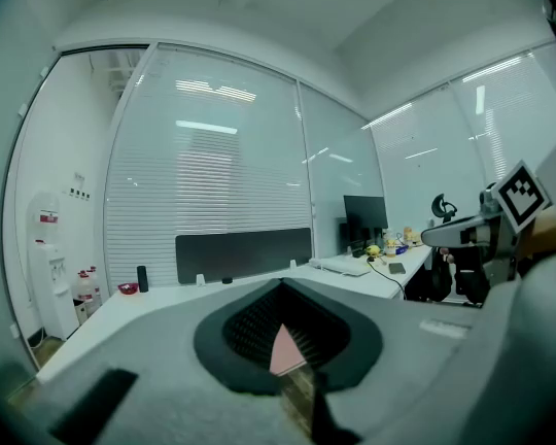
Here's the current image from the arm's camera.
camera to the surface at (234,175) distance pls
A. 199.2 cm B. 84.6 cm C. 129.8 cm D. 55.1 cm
B
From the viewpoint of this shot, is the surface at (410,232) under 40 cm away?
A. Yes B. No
B
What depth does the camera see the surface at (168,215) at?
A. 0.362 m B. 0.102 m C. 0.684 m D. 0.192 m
C
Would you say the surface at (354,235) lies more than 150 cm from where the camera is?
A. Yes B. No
B
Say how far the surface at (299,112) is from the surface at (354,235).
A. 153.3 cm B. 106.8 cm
B
